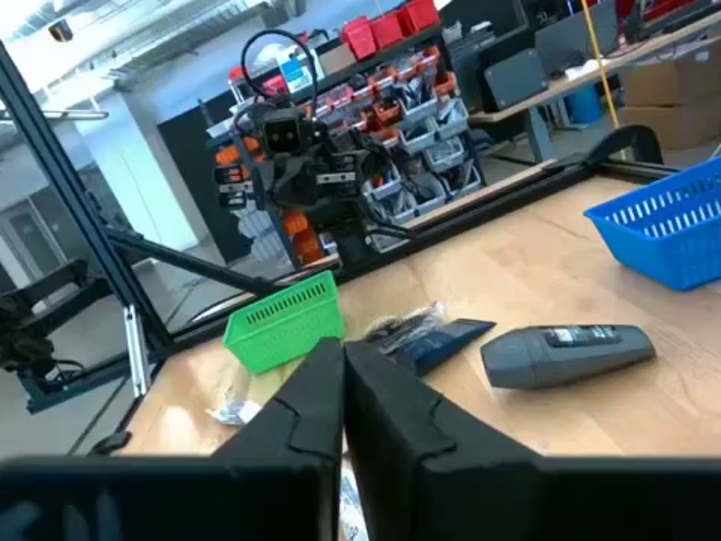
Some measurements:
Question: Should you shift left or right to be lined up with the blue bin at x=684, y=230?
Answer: I'd say right.

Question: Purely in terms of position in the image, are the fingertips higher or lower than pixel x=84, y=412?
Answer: The fingertips are higher in the image.

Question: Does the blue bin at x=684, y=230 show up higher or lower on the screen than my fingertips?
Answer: The blue bin at x=684, y=230 is higher in the photo.

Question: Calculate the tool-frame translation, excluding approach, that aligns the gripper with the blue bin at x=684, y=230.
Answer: The gripper should go 11.2 inches to the right and 1.6 inches down.

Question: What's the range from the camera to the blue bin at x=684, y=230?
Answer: 14.3 inches from the camera.

